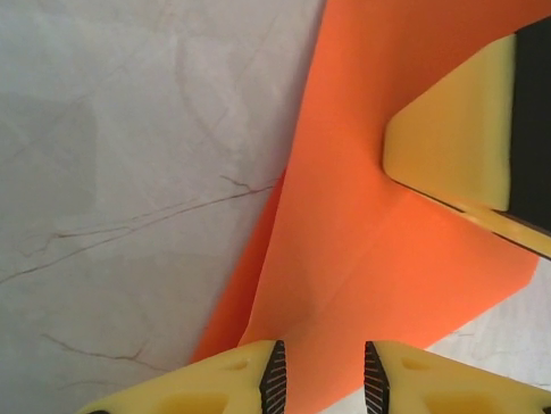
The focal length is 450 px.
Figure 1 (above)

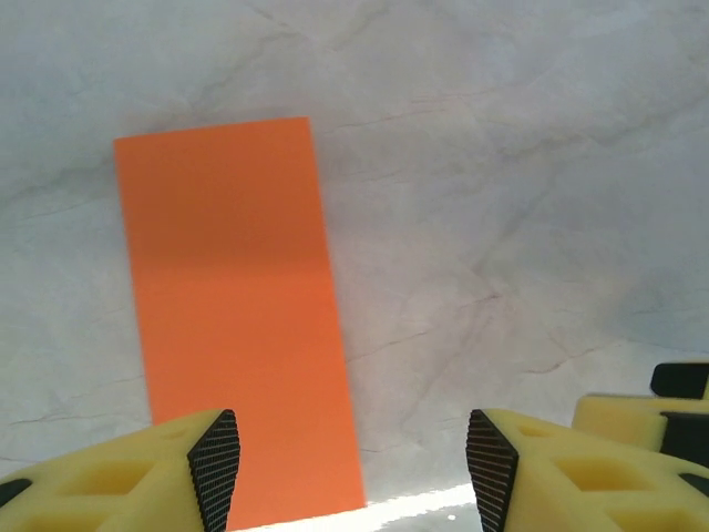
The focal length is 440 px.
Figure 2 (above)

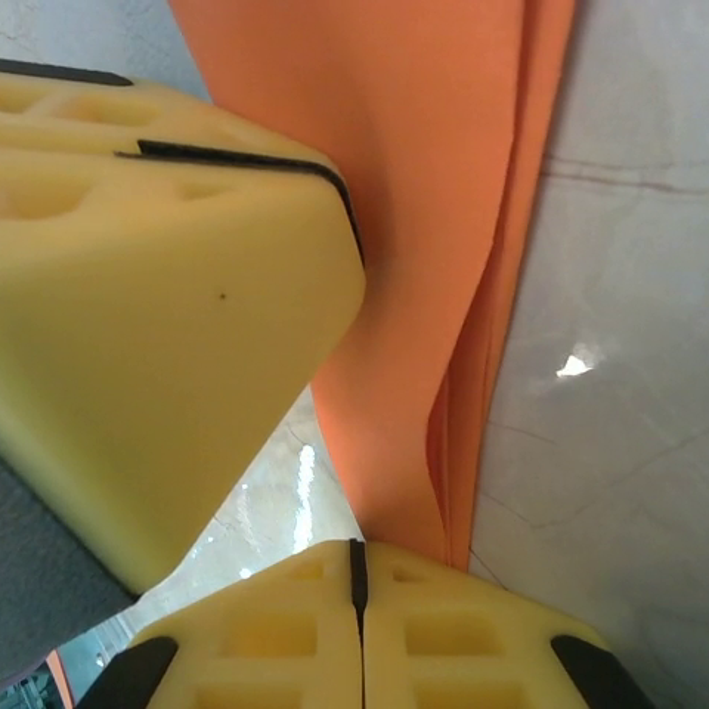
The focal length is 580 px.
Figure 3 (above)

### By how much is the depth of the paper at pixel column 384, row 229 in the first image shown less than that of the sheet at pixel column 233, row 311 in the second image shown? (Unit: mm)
101 mm

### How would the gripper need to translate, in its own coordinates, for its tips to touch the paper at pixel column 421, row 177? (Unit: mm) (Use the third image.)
Right 6 mm, up 62 mm and back 5 mm

